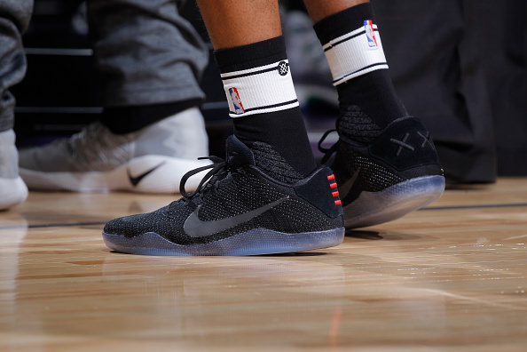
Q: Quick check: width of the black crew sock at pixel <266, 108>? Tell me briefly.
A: 8 centimetres wide.
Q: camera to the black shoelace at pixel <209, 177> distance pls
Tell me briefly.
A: 130 centimetres, roughly.
